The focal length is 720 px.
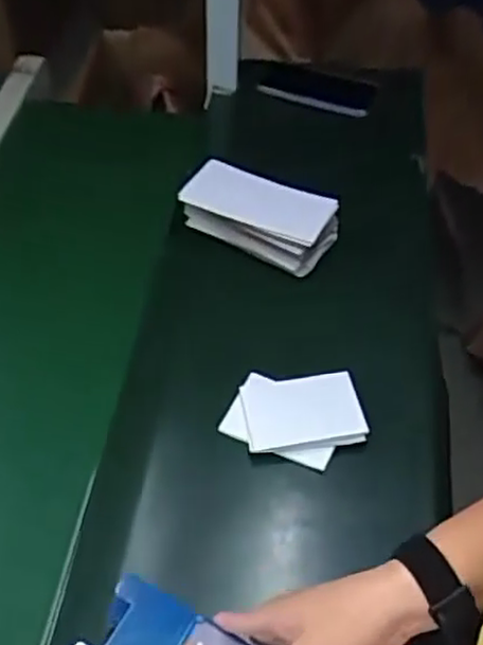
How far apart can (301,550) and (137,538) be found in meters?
0.145

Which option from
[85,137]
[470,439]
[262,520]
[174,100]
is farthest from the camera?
[470,439]

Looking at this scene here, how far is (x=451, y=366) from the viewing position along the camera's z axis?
175.2cm

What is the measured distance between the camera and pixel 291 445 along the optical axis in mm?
636

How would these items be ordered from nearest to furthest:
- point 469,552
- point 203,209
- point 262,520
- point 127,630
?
point 469,552
point 127,630
point 262,520
point 203,209

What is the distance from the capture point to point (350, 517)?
2.011ft

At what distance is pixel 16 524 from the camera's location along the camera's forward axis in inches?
25.28

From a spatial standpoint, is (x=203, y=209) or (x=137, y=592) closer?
(x=137, y=592)

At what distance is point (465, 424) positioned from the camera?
1690 mm

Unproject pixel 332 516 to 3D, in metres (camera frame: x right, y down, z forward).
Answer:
(0.079, 0.169, 0.612)

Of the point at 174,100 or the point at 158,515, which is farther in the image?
the point at 174,100

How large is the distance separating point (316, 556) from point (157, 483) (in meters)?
0.161

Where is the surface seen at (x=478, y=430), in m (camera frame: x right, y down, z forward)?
(0.557, 0.255, 1.679)

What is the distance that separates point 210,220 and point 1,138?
319 mm

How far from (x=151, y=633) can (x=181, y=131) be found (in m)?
0.724

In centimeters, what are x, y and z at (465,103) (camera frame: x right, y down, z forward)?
(52.6, -50.7, 177.3)

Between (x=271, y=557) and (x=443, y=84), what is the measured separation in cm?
134.6

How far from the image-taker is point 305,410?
0.660m

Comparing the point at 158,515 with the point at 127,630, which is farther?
the point at 158,515

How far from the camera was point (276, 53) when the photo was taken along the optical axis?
141.2 centimetres

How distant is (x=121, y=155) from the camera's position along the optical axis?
3.262 feet

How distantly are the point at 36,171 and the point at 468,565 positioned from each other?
0.769 metres

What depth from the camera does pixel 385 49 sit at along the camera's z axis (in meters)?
1.452
